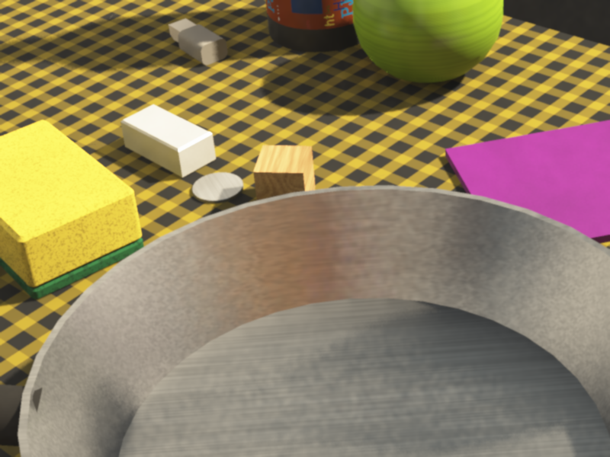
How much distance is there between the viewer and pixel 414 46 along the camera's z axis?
67.0 centimetres

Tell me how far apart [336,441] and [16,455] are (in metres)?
0.126

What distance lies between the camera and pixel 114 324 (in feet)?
1.665

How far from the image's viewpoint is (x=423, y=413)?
1.609 feet

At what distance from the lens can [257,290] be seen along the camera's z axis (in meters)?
0.546

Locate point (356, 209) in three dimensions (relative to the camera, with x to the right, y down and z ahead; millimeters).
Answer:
(22, -8, 548)

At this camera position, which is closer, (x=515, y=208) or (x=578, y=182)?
(x=515, y=208)

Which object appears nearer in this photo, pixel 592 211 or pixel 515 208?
pixel 515 208

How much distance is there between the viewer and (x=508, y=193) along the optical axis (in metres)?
0.609

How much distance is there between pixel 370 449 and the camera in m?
0.477

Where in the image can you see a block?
(168,140)

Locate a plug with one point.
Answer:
[198,41]

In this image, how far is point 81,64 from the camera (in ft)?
2.512

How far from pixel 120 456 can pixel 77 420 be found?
0.96 inches

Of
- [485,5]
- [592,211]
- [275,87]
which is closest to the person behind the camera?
[592,211]

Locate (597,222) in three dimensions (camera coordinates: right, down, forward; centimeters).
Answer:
(13.5, -0.3, 58.3)

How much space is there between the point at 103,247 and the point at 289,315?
9.9 cm

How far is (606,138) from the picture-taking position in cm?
64.2

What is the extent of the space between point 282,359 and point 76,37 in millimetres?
351
